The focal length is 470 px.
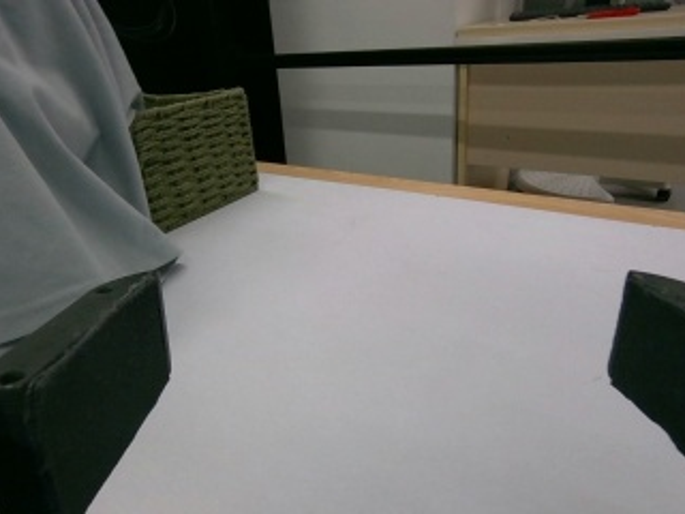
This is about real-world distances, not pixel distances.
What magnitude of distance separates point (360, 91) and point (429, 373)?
1541mm

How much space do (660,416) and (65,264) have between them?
30.3cm

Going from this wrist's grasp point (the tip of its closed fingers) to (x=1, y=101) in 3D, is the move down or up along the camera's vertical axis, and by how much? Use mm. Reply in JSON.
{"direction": "up", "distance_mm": 104}

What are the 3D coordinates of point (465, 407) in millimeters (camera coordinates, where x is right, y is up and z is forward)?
(62, -76, 232)

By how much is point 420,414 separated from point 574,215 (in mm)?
331

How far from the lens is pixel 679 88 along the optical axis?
1.164 m

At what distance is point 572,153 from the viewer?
1.375 meters

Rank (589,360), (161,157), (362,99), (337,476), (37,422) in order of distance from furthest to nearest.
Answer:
(362,99) → (161,157) → (589,360) → (337,476) → (37,422)

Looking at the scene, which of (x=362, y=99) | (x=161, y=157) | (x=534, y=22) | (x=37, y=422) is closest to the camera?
(x=37, y=422)

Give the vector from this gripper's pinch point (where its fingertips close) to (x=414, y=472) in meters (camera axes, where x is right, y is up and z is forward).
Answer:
(0.022, -0.085, 0.089)

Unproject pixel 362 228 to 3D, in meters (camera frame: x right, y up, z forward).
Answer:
(0.020, 0.027, 0.441)

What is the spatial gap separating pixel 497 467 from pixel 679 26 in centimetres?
128.7

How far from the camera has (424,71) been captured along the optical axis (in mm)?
1506

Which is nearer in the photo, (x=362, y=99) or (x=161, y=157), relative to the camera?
(x=161, y=157)

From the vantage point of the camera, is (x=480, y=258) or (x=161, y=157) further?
(x=161, y=157)

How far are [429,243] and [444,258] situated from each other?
1.18 inches

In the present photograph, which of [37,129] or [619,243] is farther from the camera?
[619,243]

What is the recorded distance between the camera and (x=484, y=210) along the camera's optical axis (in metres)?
0.451

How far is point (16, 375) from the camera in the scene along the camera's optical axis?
59mm

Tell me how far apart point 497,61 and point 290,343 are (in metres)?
1.033

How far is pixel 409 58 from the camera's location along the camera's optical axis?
47.52 inches

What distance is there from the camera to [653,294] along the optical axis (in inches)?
3.38

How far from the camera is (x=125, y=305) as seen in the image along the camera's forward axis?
0.078m

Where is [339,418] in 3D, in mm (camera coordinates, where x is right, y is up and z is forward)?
(-1, -81, 232)

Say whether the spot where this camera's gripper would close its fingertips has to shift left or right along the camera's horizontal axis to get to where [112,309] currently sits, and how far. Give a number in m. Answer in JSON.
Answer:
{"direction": "left", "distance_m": 0.047}

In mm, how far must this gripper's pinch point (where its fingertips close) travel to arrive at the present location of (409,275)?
246

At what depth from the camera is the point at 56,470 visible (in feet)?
0.196
